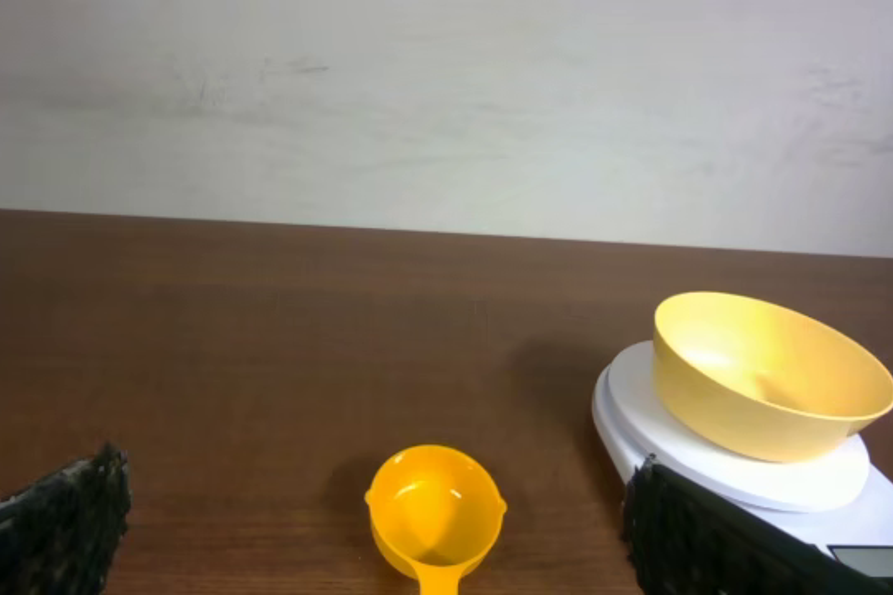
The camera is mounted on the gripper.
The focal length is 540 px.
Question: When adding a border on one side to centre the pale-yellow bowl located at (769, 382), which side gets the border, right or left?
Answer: Right.

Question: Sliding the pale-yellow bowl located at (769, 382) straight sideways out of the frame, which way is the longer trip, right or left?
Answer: Left.

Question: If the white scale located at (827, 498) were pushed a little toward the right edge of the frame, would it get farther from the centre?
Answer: Yes.

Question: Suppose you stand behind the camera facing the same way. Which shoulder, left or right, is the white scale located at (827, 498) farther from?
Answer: Left.

